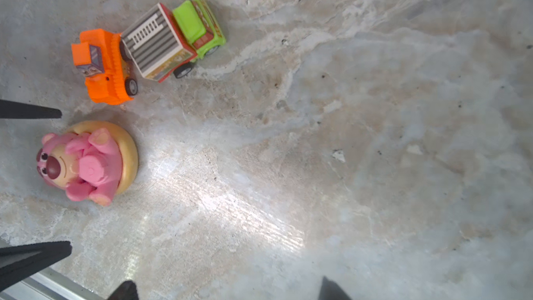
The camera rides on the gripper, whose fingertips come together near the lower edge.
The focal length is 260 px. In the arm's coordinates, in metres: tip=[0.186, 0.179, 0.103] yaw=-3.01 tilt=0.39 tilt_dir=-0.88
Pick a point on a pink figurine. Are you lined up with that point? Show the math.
Pink figurine: at (88, 161)
Going straight down, the gripper lands at: (253, 203)
Gap right in the picture ≈ -0.103 m
Gap up in the picture ≈ 0.031 m
Picture right, in the arm's axes = (cos(yaw), sin(yaw)) = (cos(-3.01), sin(-3.01)) = (-0.991, -0.131)
Picture up, in the arm's axes = (-sin(yaw), cos(yaw)) = (0.131, -0.991)
Move = gap right × picture right + gap up × picture up = -0.103 × (-0.991, -0.131) + 0.031 × (0.131, -0.991) = (0.106, -0.017) m
Target = tip + move = (0.186, 0.179) + (0.106, -0.017) = (0.292, 0.162) m
Length of the move = √(0.106² + (-0.017)²) = 0.107 m
Lined up (within 0.02 m)? 0.107 ≥ 0.02, so no
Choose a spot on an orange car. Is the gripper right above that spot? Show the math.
Orange car: at (101, 65)
Going straight down, the gripper lands at: (253, 203)
Gap right in the picture ≈ -0.093 m
Gap up in the picture ≈ 0.087 m
Picture right, in the arm's axes = (cos(yaw), sin(yaw)) = (cos(-3.01), sin(-3.01)) = (-0.991, -0.131)
Picture up, in the arm's axes = (-sin(yaw), cos(yaw)) = (0.131, -0.991)
Move = gap right × picture right + gap up × picture up = -0.093 × (-0.991, -0.131) + 0.087 × (0.131, -0.991) = (0.104, -0.074) m
Target = tip + move = (0.186, 0.179) + (0.104, -0.074) = (0.290, 0.105) m
Length of the move = √(0.104² + (-0.074)²) = 0.128 m
Lined up (within 0.02 m)? 0.128 ≥ 0.02, so no
